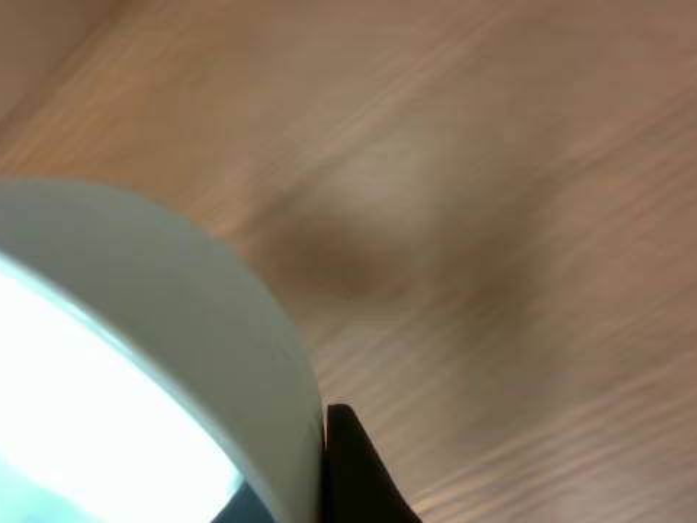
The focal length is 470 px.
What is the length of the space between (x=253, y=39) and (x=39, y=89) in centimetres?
15.9

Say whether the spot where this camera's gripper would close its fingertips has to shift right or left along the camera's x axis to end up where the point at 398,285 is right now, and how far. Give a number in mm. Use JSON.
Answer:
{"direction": "right", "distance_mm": 38}

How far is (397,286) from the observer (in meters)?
0.300

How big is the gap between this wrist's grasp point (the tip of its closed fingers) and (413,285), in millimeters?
210

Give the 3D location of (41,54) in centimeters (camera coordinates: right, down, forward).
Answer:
(-20.1, -13.5, 29.1)

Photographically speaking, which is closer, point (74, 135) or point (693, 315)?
point (693, 315)

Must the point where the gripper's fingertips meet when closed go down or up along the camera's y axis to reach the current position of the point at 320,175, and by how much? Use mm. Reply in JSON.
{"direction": "up", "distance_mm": 90}

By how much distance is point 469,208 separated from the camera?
11.42 inches

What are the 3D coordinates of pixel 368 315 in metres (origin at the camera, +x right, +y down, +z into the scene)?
(0.012, 0.035, 0.304)

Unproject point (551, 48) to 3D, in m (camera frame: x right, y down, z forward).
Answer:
(0.116, -0.122, 0.277)

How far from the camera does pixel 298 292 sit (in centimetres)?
30.9

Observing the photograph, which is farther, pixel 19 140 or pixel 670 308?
pixel 19 140

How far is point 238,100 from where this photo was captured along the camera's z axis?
305mm

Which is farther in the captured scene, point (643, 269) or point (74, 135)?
point (74, 135)

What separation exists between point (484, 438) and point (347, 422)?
0.246m

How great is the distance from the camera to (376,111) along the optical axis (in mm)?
293

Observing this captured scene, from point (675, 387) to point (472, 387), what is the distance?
4.39 inches

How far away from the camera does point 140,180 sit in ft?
1.048

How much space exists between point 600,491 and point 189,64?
0.373 metres

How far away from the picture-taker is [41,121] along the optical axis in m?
0.327

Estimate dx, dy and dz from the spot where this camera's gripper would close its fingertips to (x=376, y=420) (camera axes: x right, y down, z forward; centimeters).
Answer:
(2.5, 6.9, 21.3)

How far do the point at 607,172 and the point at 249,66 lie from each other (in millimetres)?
227

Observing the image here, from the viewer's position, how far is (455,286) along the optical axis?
11.61 inches

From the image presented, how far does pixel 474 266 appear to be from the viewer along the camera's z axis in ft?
0.958
